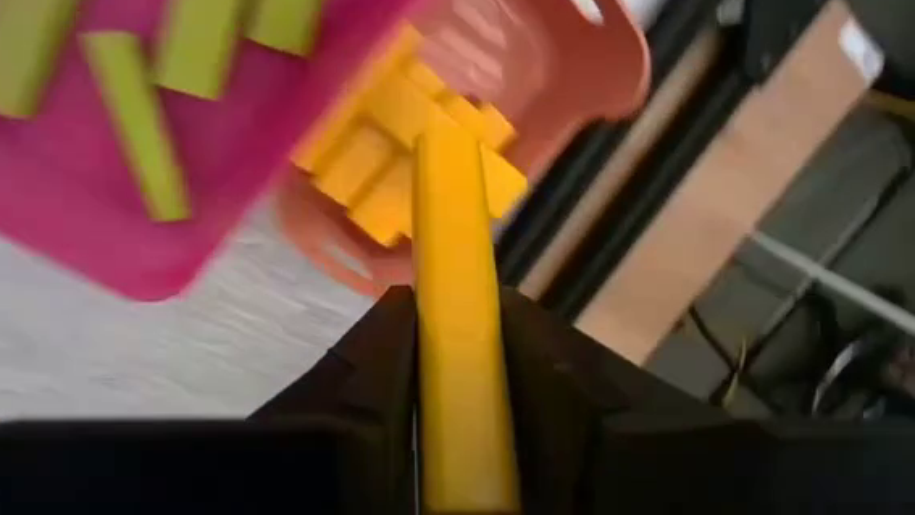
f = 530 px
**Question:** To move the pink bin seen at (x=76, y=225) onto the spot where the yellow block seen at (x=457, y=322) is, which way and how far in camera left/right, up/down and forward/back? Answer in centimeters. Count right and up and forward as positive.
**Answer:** (13.5, -1.5, -12.5)

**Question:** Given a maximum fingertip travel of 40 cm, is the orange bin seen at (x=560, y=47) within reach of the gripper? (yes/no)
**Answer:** Yes.

